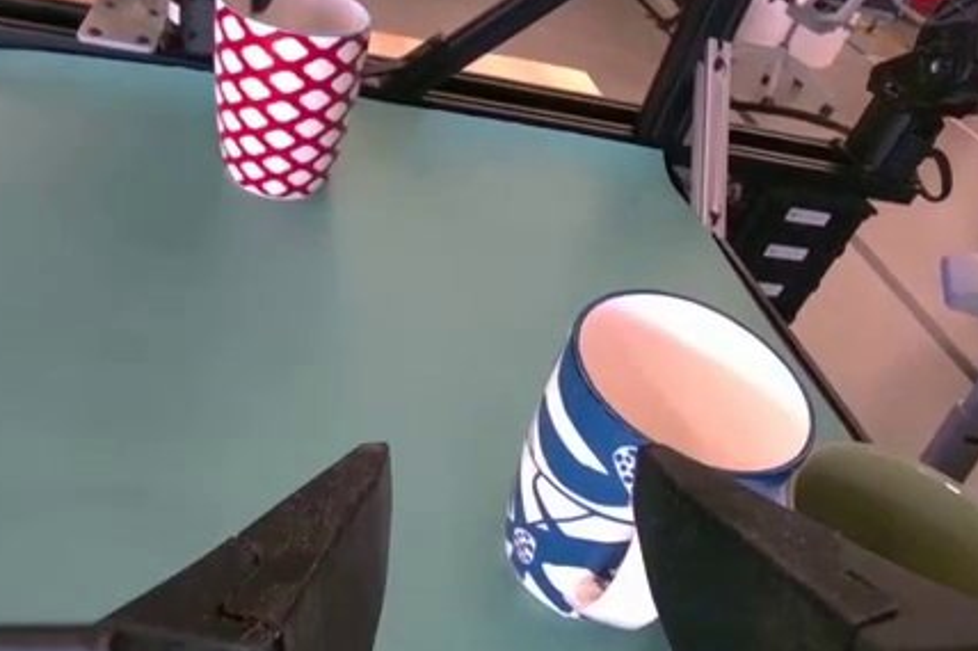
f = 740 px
Suppose the olive mug seen at <919, 544> leans over sideways onto the blue-and-white mug seen at <588, 435>. Which side of the olive mug seen at <919, 544> should be propped, left or right, camera's view? -> left
If you ran np.flipud on the photo, which side would the olive mug seen at <919, 544> appear on, right or left? -> right
